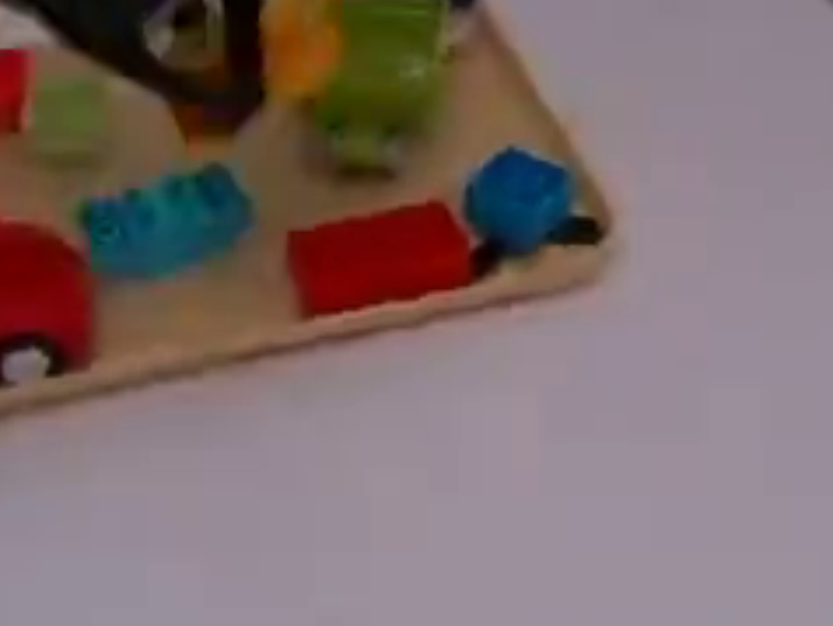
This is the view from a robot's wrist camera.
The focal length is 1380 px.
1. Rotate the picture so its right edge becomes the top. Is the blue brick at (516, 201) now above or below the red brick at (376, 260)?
Above.
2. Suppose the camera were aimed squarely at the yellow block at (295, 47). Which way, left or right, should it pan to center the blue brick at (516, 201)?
Right.
